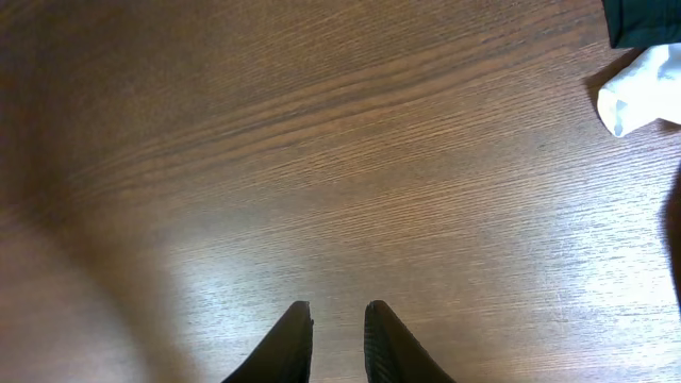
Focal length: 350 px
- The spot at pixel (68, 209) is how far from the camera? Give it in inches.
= 13.8
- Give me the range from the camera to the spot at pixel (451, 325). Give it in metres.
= 0.286
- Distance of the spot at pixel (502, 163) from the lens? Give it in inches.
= 9.3
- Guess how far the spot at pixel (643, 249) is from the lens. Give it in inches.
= 9.1
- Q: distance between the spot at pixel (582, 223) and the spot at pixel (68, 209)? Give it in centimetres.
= 45.8
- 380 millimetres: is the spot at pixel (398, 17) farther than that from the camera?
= Nope
